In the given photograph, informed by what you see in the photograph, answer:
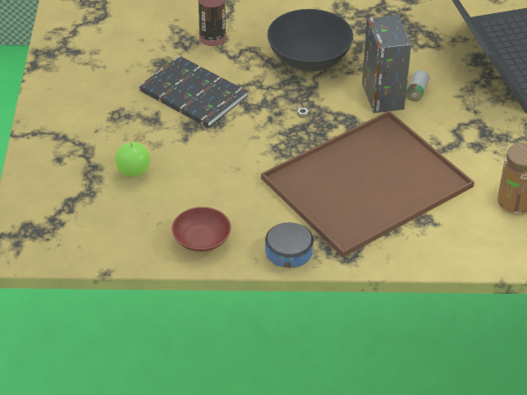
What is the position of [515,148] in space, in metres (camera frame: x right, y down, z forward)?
(0.450, -0.087, 2.384)

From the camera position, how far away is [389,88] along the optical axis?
260.1 centimetres

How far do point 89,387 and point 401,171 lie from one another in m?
1.096

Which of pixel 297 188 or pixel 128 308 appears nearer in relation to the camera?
pixel 297 188

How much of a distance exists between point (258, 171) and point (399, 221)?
0.292 metres

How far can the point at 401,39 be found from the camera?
2.545 metres

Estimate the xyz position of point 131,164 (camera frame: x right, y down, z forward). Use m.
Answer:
(-0.244, -0.062, 2.464)

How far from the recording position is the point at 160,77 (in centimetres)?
269.2

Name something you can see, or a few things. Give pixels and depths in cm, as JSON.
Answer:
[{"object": "box", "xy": [386, 63], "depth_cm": 255.6}, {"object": "battery", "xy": [417, 85], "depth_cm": 265.0}]

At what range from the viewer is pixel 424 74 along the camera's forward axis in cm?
267.7

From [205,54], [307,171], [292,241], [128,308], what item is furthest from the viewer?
[128,308]

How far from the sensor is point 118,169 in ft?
8.147

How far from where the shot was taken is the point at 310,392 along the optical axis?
3204 millimetres

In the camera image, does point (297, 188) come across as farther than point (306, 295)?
No

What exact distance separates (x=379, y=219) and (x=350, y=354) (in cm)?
93.2

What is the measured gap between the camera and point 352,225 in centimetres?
241.3

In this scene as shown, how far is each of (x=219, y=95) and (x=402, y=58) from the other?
372mm

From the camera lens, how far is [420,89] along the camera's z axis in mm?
2647
